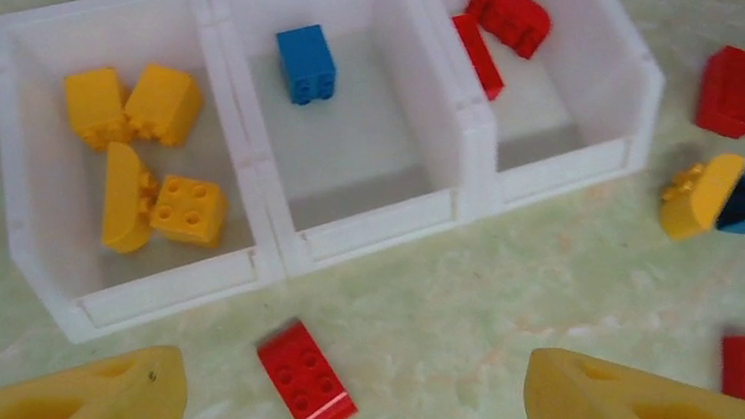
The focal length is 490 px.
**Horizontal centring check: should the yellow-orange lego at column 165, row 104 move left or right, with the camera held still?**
Right.

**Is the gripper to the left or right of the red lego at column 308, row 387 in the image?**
Right.

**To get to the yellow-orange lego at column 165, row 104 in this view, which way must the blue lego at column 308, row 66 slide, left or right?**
Left.

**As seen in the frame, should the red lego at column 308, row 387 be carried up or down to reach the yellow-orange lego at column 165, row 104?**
Up.

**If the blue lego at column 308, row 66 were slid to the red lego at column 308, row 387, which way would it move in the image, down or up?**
Down.

